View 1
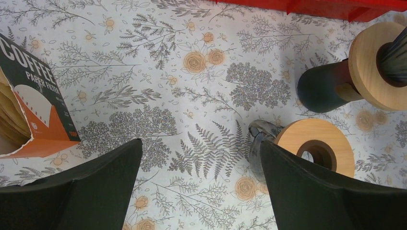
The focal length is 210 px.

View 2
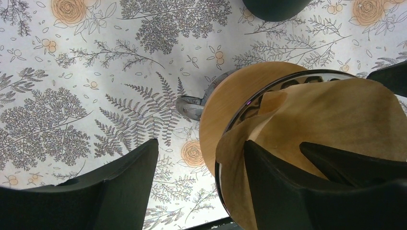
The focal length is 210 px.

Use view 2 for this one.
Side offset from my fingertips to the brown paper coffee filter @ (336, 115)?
86mm to the right
